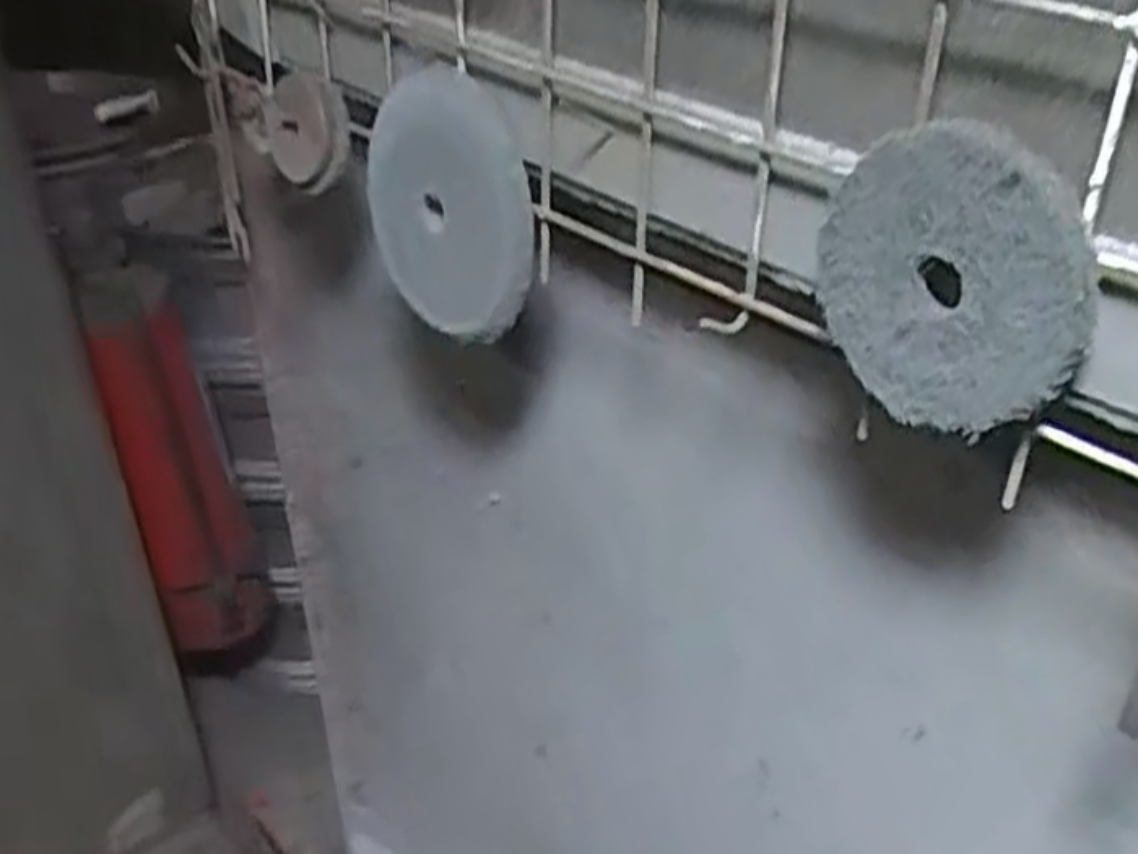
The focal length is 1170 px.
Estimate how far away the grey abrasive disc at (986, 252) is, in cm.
33.0
